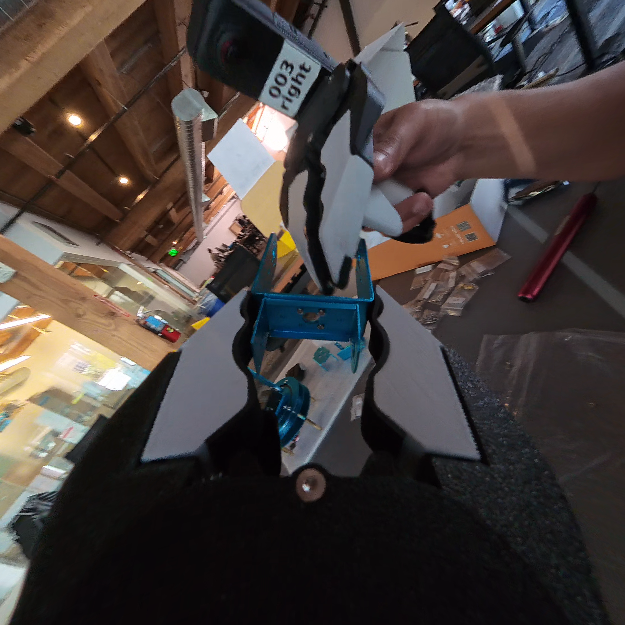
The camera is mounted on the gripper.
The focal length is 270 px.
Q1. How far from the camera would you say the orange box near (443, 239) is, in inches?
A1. Approx. 17.8 in.

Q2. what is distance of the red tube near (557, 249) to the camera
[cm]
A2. Approx. 32.2 cm.

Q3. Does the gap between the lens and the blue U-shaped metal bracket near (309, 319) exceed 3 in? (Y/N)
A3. Y.

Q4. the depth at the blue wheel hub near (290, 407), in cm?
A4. Approx. 43.3 cm.

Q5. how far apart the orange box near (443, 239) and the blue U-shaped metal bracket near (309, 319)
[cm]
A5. Approx. 41.8 cm.

